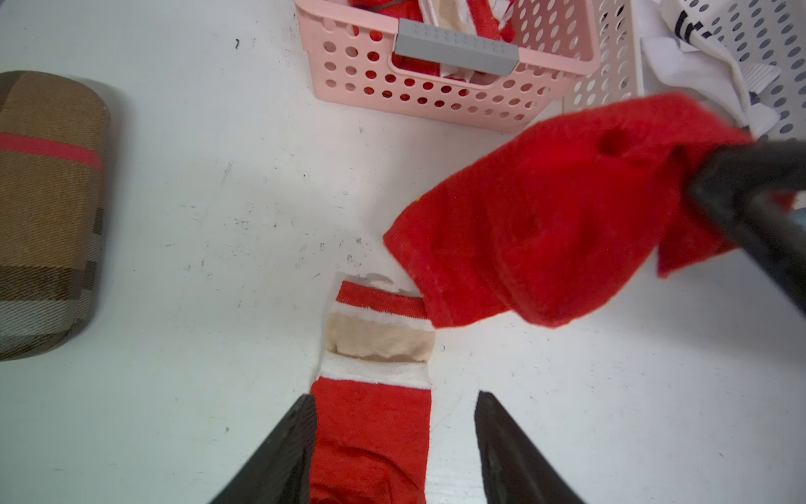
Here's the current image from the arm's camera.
If the gripper were to line up with the long Santa-face sock, would it shift left or right? left
where's the pink basket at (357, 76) from the tool tip, lateral vertical and depth
Report lengths in cm. left 3 cm, up 10 cm and forward 18 cm
Give the along-axis distance from the fingertip plane to the long Santa-face sock. Report lengths in cm. about 6 cm
